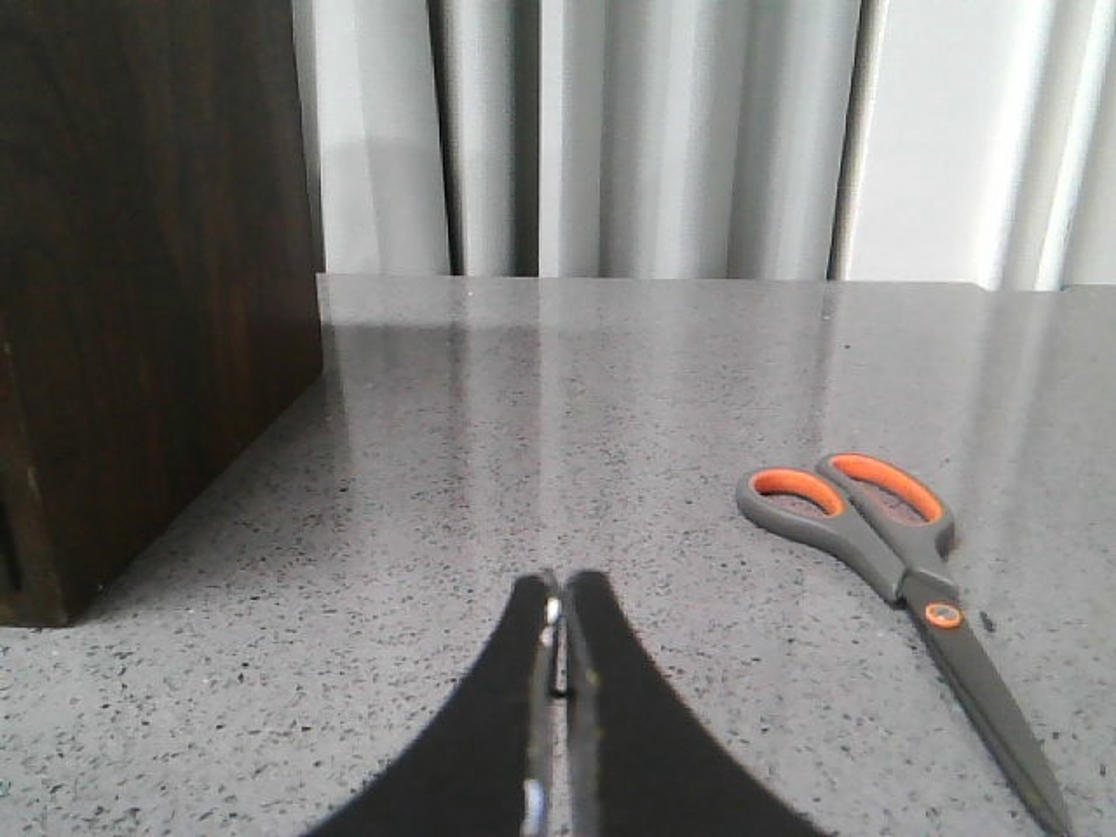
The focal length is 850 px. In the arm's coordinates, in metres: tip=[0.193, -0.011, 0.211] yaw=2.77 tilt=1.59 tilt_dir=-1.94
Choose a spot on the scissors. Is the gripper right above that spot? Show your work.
Scissors: pixel (893, 553)
Going straight down, the gripper lands: below the image
Error right in the image: about 0.114 m
Error up in the image: about 0.167 m
Image right, in the arm's axes = (cos(yaw), sin(yaw)) = (cos(2.77), sin(2.77)) = (-0.932, 0.363)
Image up, in the arm's axes = (-sin(yaw), cos(yaw)) = (-0.363, -0.932)
Move = error right * image right + error up * image up = 0.114 * (-0.932, 0.363) + 0.167 * (-0.363, -0.932) = (-0.167, -0.114) m
Goal = tip + move = (0.193, -0.011) + (-0.167, -0.114) = (0.026, -0.125) m
Distance to move = sqrt((-0.167)^2 + (-0.114)^2) = 0.202 m
Lined up (within 0.02 m)? 0.202 >= 0.02, so no
